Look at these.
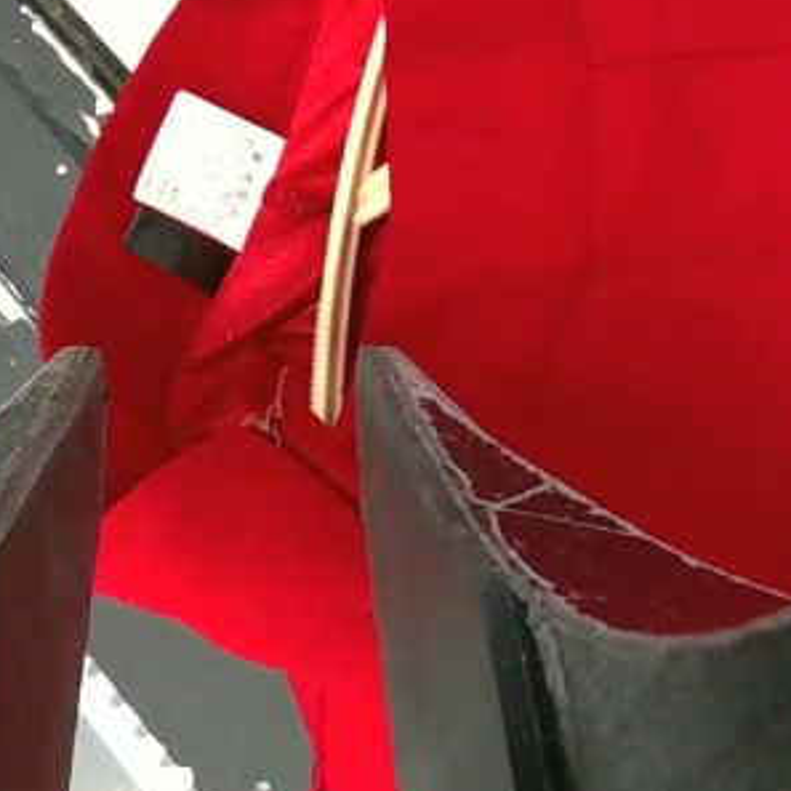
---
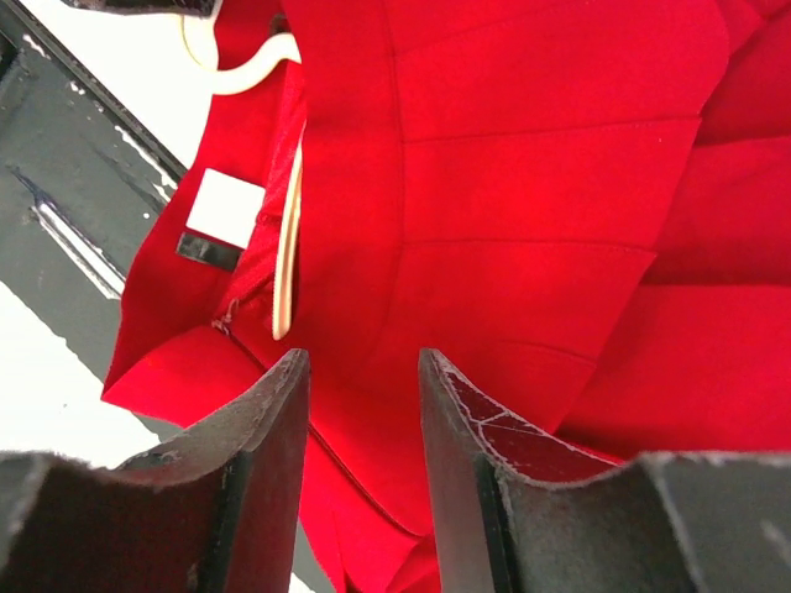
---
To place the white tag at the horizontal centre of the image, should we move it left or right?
right
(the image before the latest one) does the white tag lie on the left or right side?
left
